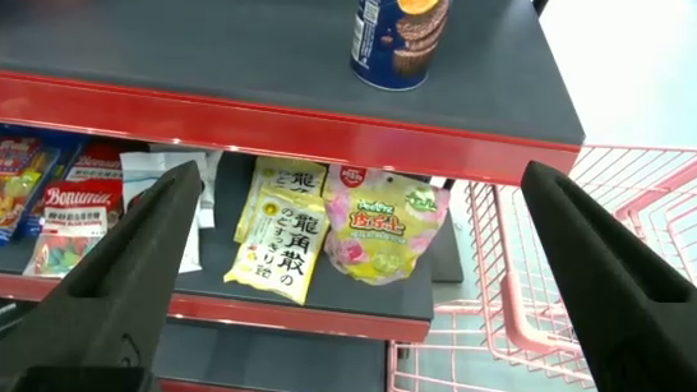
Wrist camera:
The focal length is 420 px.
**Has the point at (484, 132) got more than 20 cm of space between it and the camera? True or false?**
true

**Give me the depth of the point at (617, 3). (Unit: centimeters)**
around 258.5 cm

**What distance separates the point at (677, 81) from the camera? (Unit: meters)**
around 2.243 m

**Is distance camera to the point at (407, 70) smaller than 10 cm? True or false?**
false

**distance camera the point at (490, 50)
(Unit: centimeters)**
around 39.4 cm

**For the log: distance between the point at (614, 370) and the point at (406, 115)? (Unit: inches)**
around 10.0 in

